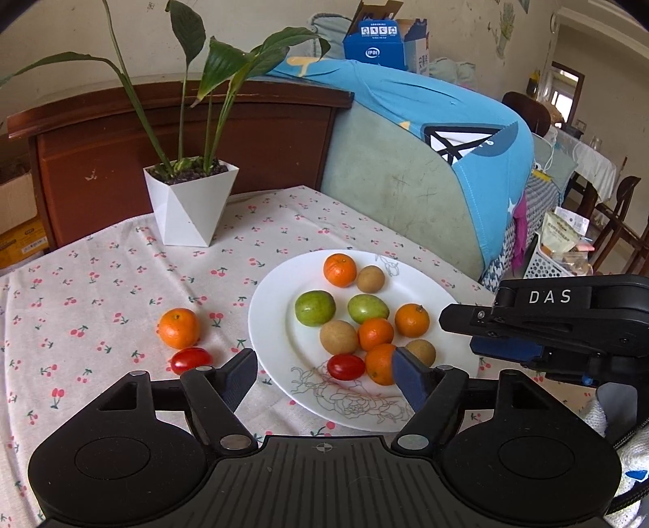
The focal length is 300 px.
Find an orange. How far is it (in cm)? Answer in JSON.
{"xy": [339, 268], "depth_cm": 28.2}
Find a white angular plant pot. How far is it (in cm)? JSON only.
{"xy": [188, 209], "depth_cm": 27.9}
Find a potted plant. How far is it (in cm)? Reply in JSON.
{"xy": [188, 189], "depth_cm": 26.5}
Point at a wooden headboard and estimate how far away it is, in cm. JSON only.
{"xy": [91, 149], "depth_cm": 23.2}
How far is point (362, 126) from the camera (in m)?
0.449
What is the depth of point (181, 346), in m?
0.203
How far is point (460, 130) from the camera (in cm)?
34.2
